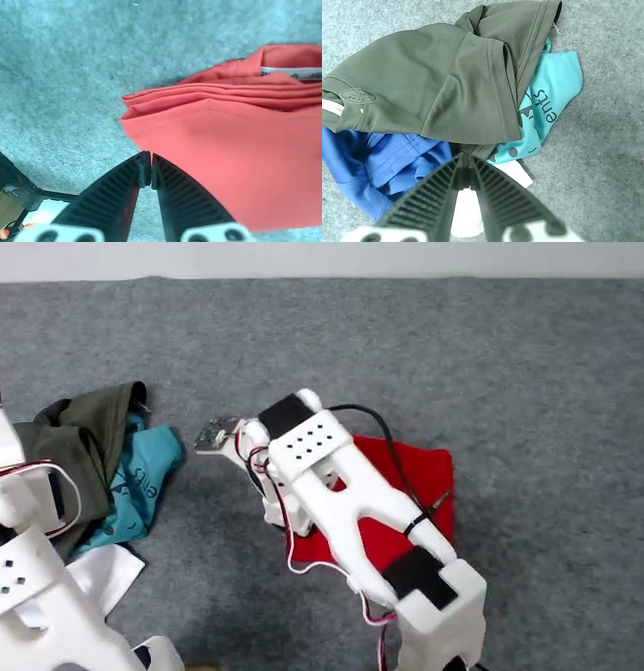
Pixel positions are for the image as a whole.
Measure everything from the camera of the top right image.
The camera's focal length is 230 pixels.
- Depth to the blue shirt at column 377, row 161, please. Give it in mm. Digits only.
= 232
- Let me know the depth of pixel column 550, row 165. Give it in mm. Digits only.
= 275
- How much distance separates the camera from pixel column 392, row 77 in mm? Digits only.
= 250
